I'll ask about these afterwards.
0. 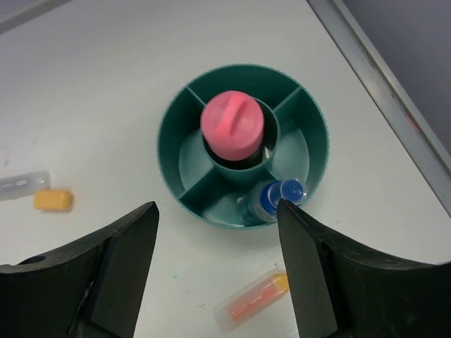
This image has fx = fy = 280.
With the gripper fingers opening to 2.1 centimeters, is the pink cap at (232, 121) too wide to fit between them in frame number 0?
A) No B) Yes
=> B)
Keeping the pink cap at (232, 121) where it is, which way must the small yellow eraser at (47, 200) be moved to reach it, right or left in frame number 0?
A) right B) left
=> A)
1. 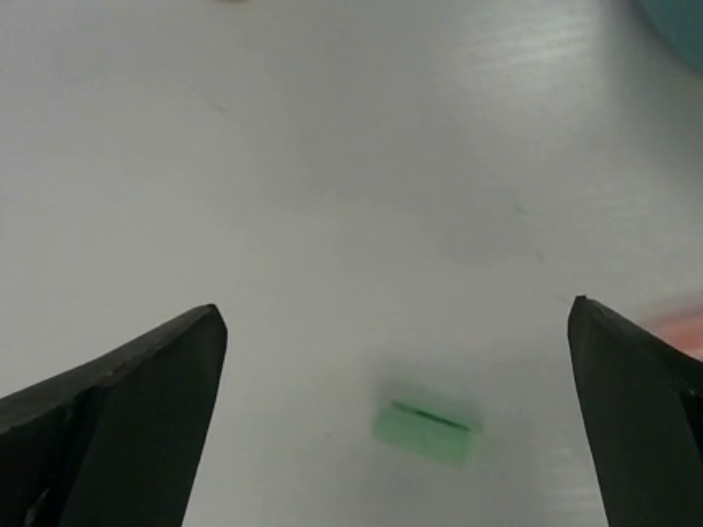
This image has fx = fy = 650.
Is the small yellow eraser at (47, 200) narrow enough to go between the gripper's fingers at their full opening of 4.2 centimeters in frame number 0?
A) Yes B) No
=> A)
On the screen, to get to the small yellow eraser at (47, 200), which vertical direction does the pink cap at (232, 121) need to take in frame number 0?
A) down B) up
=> A)
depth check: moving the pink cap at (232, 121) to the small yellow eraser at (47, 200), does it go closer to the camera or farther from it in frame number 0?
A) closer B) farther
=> B)
